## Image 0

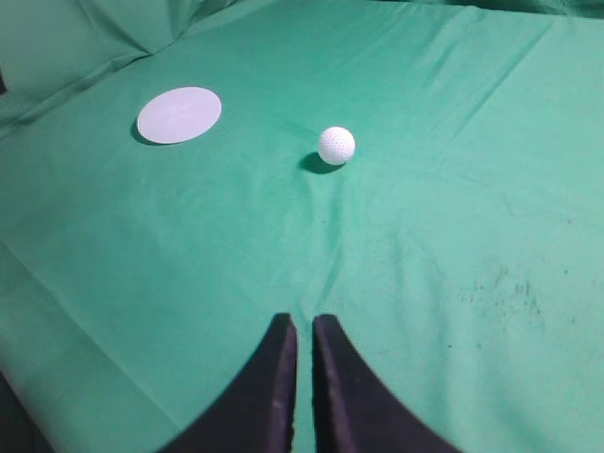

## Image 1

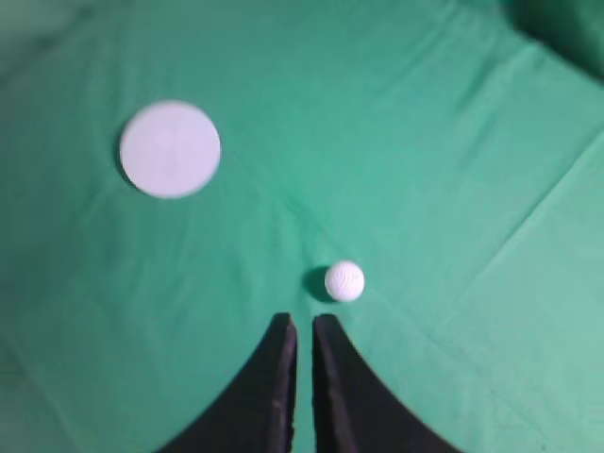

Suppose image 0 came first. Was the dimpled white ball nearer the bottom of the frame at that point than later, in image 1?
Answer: no
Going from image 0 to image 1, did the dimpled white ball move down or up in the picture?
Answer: down
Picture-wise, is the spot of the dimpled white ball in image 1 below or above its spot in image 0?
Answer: below
